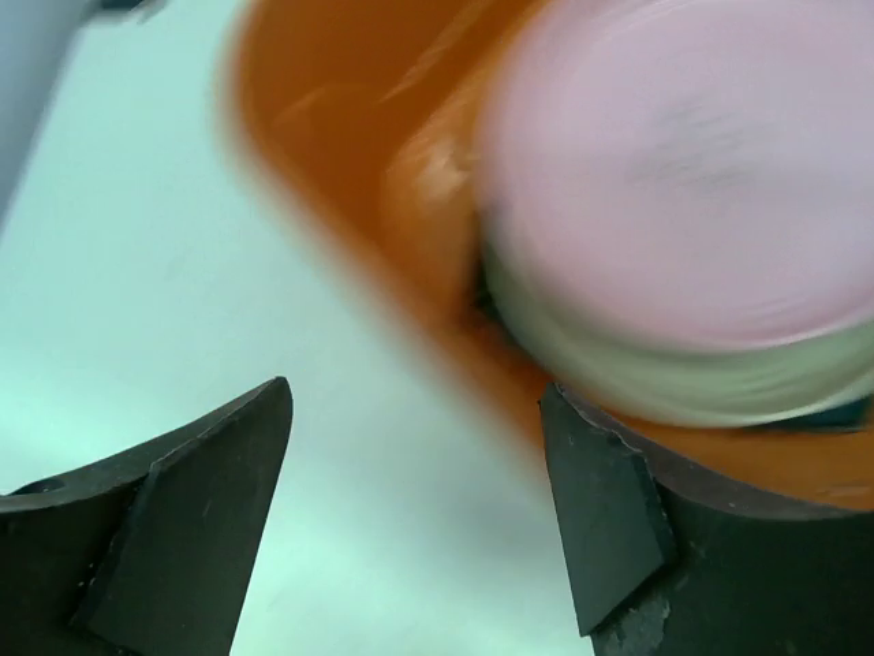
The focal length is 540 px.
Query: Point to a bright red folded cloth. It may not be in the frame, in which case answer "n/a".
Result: n/a
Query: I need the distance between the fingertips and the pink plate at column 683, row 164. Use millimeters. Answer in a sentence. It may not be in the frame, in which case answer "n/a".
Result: That's about 164 millimeters.
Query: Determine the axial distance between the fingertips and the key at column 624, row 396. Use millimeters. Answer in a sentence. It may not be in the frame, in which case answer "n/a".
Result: n/a
